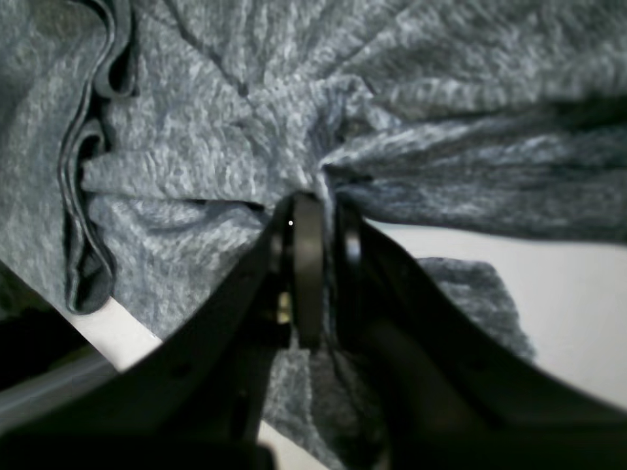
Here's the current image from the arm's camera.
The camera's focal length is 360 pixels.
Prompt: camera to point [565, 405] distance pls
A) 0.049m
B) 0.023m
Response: A

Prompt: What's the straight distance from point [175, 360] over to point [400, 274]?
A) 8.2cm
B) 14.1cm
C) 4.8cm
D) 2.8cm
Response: C

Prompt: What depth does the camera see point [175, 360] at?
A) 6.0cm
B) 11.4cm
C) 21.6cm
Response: A

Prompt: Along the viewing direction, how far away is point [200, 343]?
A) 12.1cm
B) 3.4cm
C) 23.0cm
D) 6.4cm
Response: D

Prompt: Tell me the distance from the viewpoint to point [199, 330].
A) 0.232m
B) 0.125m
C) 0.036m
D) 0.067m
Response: D

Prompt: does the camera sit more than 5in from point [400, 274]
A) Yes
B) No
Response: B

